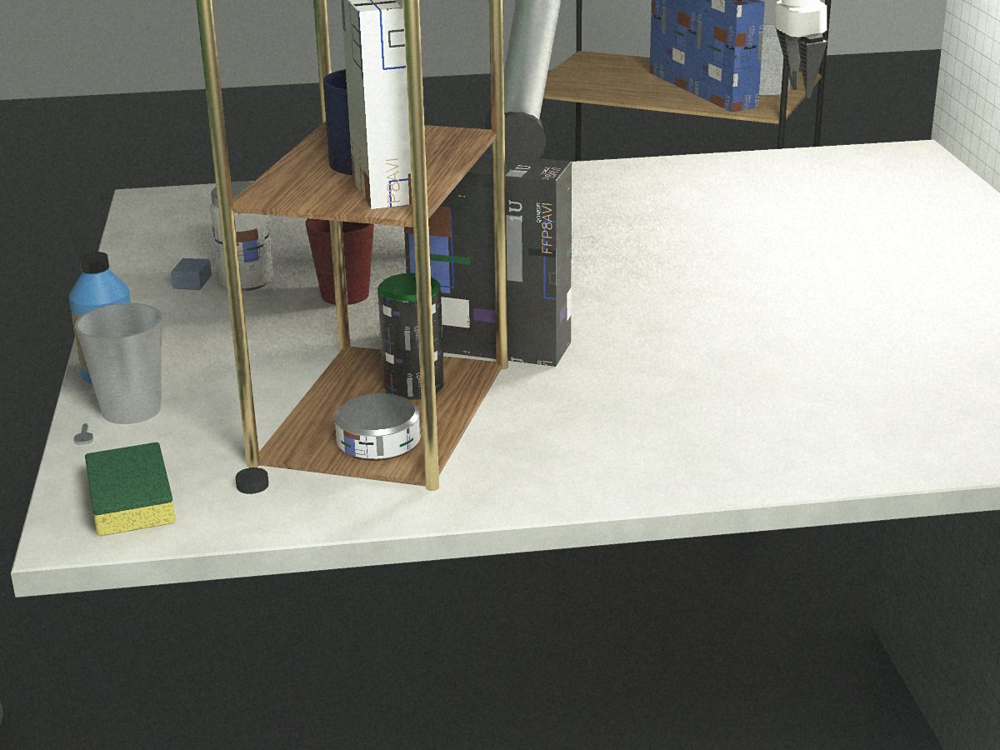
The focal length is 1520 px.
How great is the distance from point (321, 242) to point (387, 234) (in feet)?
0.84

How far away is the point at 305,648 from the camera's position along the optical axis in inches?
109.75

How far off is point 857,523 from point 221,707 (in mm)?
1344

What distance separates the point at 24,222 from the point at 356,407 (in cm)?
351.3

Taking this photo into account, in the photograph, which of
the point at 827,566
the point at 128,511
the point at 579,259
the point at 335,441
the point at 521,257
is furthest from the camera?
the point at 827,566

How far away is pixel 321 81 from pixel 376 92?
28.4cm

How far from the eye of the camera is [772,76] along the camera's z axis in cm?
283.4

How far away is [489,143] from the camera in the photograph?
1.54m

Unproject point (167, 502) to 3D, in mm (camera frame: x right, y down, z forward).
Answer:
(-308, 119, 1406)

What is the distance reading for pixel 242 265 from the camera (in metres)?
1.87

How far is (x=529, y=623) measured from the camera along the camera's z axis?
9.329 feet

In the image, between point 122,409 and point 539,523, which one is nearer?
point 539,523

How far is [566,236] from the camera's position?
65.44 inches

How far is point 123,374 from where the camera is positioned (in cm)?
155.7

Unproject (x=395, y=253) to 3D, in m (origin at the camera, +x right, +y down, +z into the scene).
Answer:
(-0.138, -0.159, 1.992)

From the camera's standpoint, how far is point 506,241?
63.90 inches

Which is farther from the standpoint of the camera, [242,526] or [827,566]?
[827,566]

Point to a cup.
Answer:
(353,257)

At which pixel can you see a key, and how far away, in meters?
[83,436], 1.563 meters
